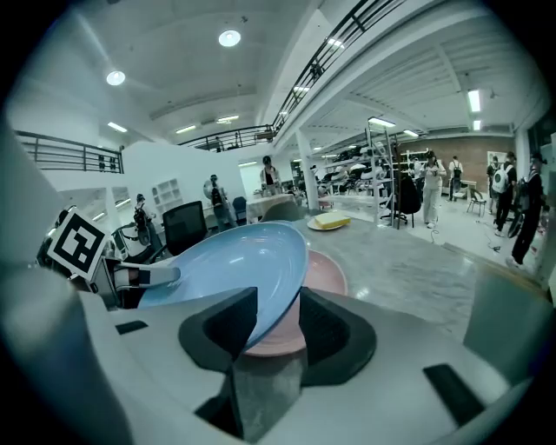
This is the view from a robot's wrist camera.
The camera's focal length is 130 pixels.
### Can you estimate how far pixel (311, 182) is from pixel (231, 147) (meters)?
Approximately 4.01 m.

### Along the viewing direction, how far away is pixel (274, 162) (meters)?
It's roughly 5.85 m from the lens.

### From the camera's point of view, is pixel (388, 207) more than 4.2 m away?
No

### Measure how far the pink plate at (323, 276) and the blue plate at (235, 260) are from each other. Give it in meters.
Somewhere around 0.16 m.

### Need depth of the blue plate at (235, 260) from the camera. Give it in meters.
Close to 0.18 m.

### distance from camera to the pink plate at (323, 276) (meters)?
The depth is 0.23 m.

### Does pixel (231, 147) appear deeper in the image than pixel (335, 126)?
Yes

